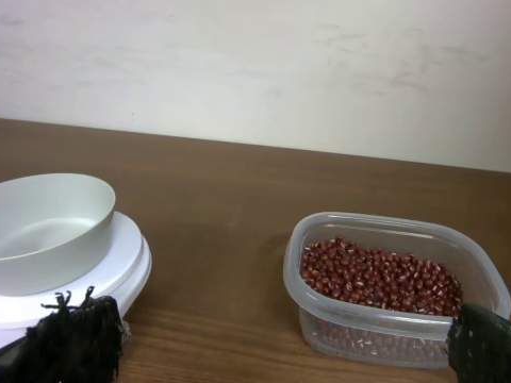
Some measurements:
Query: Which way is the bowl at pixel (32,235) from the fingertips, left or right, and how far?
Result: The lateral move that lines the hand up with the bowl at pixel (32,235) is 0.233 m to the left.
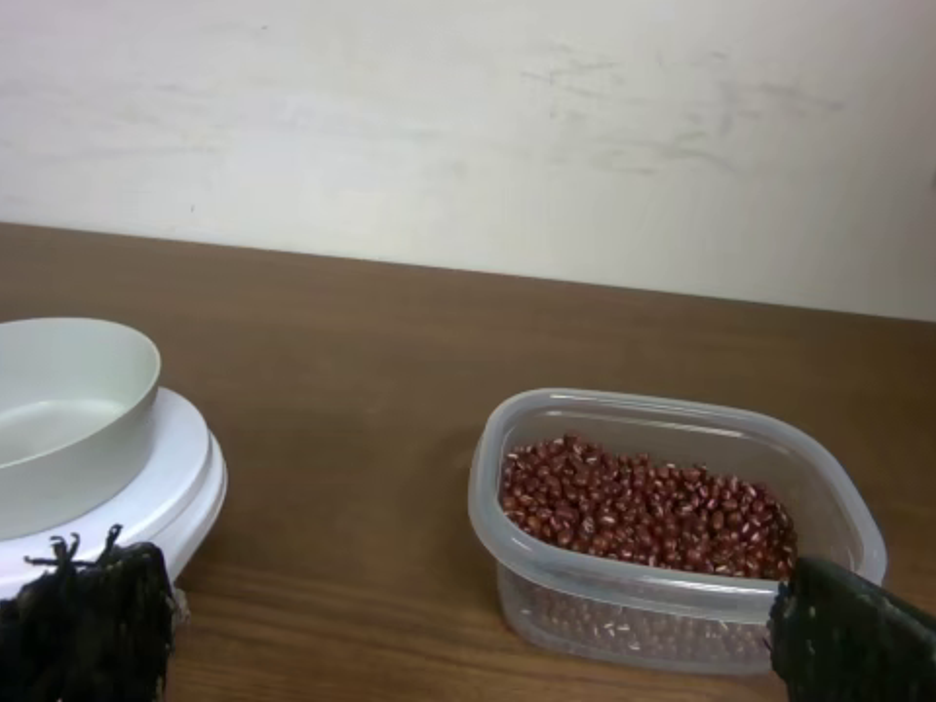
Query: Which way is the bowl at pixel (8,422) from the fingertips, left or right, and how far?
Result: The lateral move that lines the hand up with the bowl at pixel (8,422) is 0.235 m to the left.
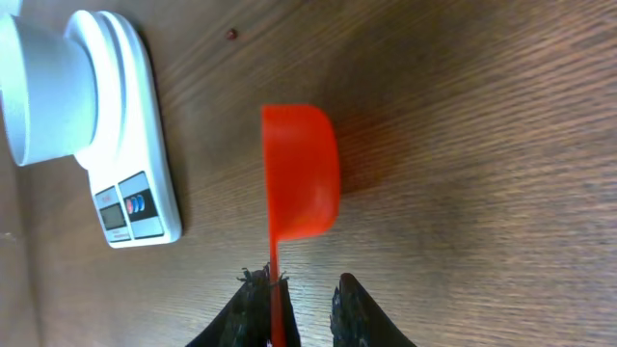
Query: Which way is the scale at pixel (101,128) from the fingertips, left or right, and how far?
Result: The lateral move that lines the hand up with the scale is 0.174 m to the left.
